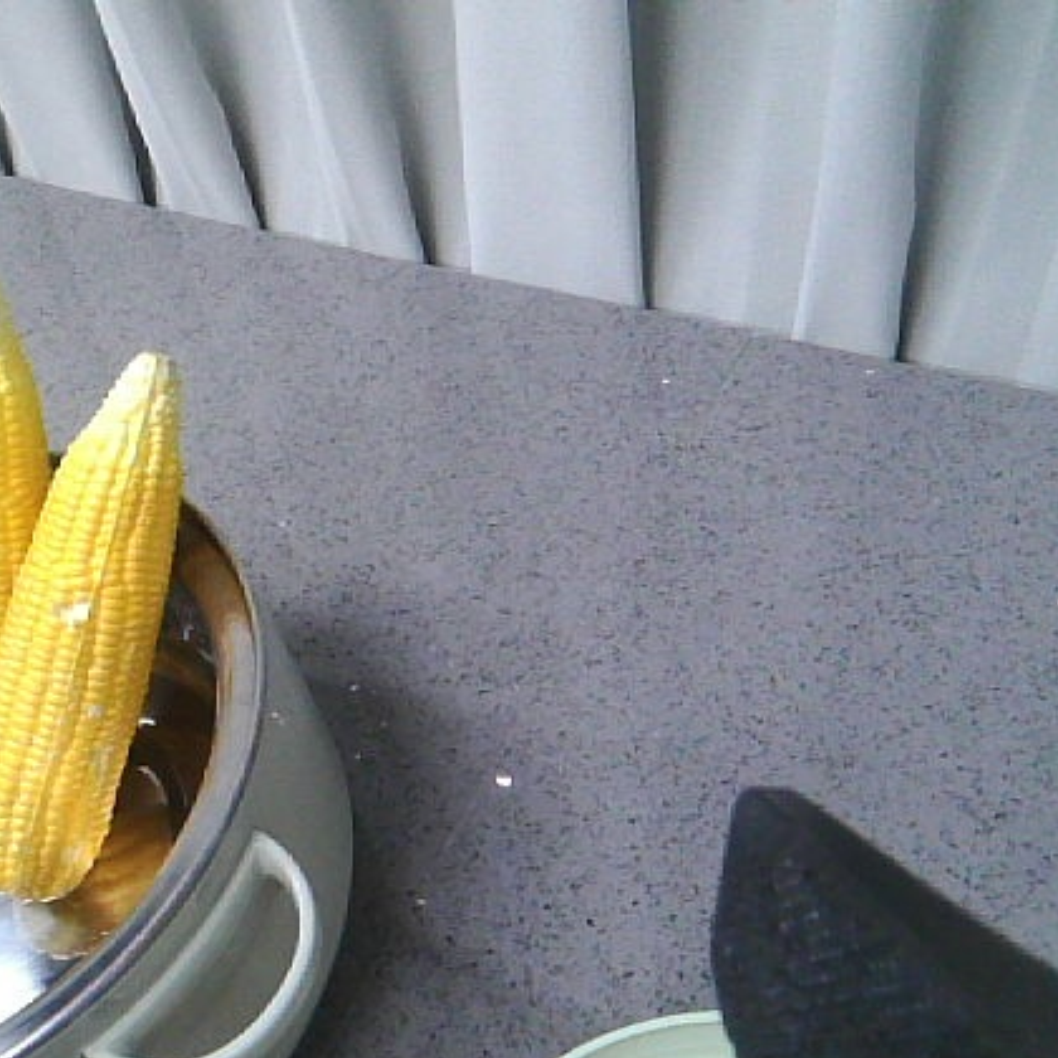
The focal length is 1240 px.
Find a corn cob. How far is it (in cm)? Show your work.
Pixel: (56, 724)
Edges: (8, 893), (157, 357)
Apparent span = √((157 - 8)² + (893 - 357)²) = 556 px
Real span ≈ 17.5 cm
Depth = focal length × real span / apparent span = 1240 × 17.5 / 556 = 39.0 cm
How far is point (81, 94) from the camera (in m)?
0.762
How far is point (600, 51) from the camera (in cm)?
54.0
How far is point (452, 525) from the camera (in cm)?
57.4
